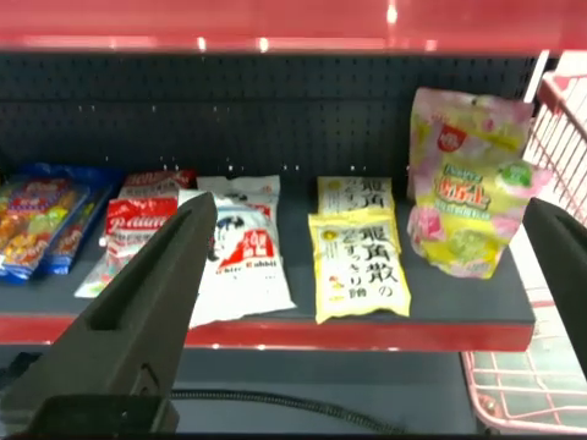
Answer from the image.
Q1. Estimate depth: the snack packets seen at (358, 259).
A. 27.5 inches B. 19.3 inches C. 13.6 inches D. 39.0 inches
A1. B. 19.3 inches

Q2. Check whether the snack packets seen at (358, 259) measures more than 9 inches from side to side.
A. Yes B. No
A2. B. No

